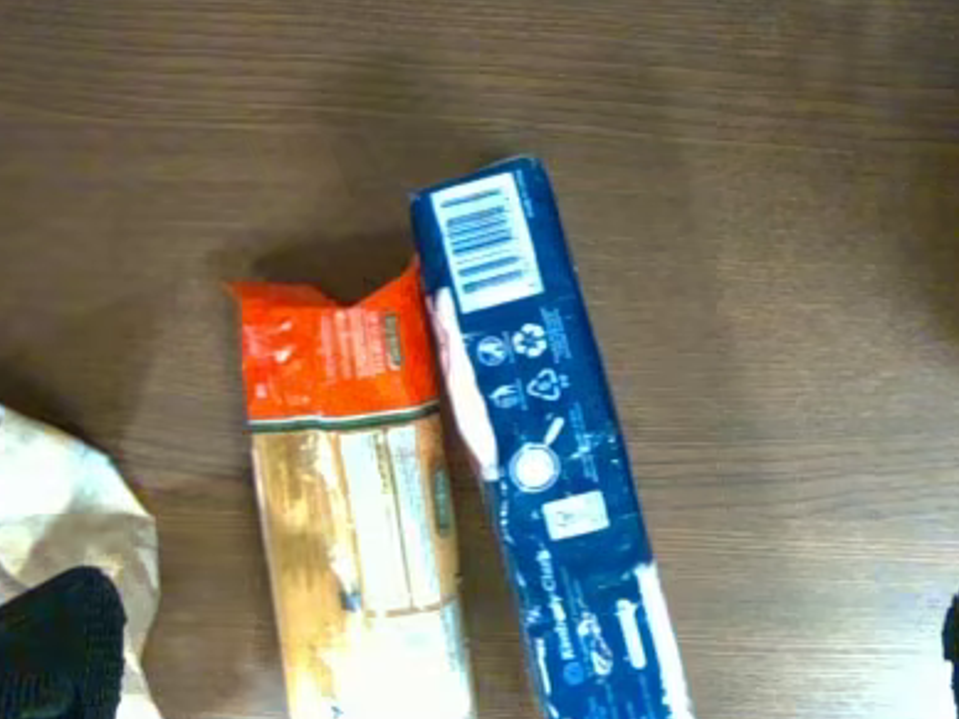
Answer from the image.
**Tapping the crinkled pale packet near (11, 507) on its right edge sends it which way, toward the centre or away from the centre of the image?**
Away from the centre.

**To tow the crinkled pale packet near (11, 507) closer to the centre of the photo, which side of it should the rope be tied to, left or right?**
Right.

